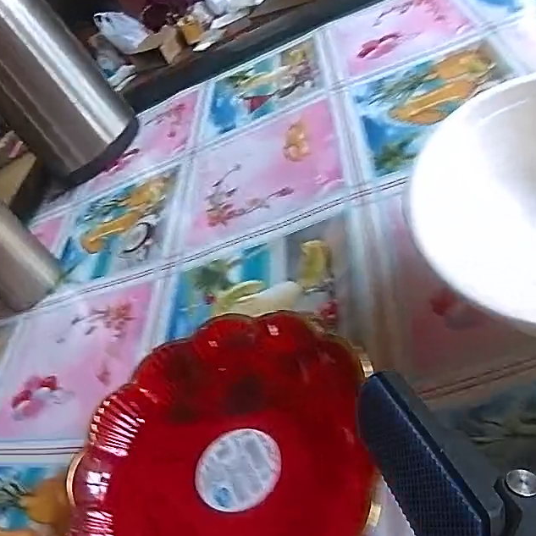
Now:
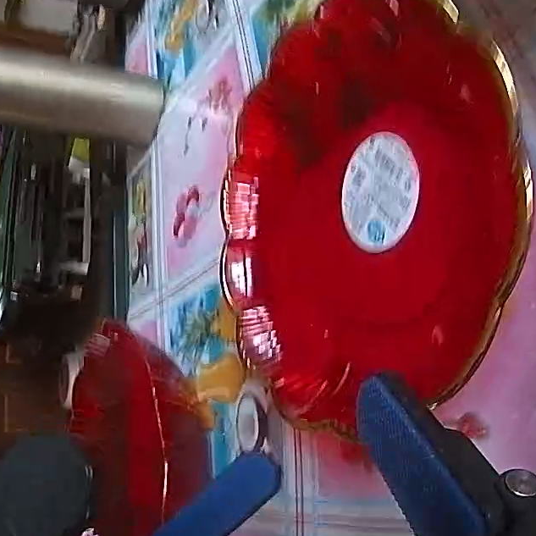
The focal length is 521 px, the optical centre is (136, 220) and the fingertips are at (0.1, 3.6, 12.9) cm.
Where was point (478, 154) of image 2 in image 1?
[334, 480]
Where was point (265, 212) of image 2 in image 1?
[137, 443]
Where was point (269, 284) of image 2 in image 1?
[118, 498]
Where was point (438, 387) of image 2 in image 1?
out of view
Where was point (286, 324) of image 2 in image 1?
[118, 534]
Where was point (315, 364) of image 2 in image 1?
out of view
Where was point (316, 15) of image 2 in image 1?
[255, 322]
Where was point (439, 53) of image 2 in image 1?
[337, 398]
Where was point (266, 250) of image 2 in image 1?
[126, 471]
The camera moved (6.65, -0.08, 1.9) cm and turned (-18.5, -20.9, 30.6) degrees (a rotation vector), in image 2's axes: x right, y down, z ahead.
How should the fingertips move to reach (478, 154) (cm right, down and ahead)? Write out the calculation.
Same point in image 1: (334, 480)
Lens distortion: large, but it has little effect on this depth
With the camera's turn undone = (334, 480) rotated by (18.5, 20.9, -30.6) degrees = (656, 128)
Disparity in x = 656 - 478 = 178 px
Pixels from centre = 656 - 136 = 520 px
Depth = (focal length * move right - pixels from centre * move ahead) / disparity = (521 * 6.65 - 520 * 1.9) / 178 = (3464.65 - 988) / 178 = 2476.65 / 178 = 13.9 cm
Right of the camera: about 10.9 cm
Down from the camera: about -2.1 cm
From the fingertips = (right, down, depth) - fingertips = (10.9, -2.1, 13.9) - (0.1, 3.6, 12.9) = (10.8, -5.7, 1.0) cm
Would the fingertips close on that exact spot? no
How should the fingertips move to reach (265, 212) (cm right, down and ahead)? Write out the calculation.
Same point in image 1: (137, 443)
Lens distortion: large, but it has little effect on this depth
With the camera's turn undone = (137, 443) rotated by (18.5, 20.9, -30.6) degrees = (397, 198)
Disparity in x = 397 - 265 = 132 px
Pixels from centre = 397 - 136 = 261 px
Depth = (focal length * move right - pixels from centre * move ahead) / disparity = (521 * 6.65 - 261 * 1.9) / 132 = (3464.65 - 495.9) / 132 = 2968.75 / 132 = 22.5 cm
Right of the camera = (x - centre x) * depth / focal length = (265 - 136) * 22.5 / 521 = 5.6 cm
Down from the camera = (y - centre y) * depth / focal length = (212 - 220) * 22.5 / 521 = -0.3 cm
From the fingertips = (right, down, depth) - fingertips = (5.6, -0.3, 22.5) - (0.1, 3.6, 12.9) = (5.5, -3.9, 9.6) cm
Would the fingertips close on that exact spot? no
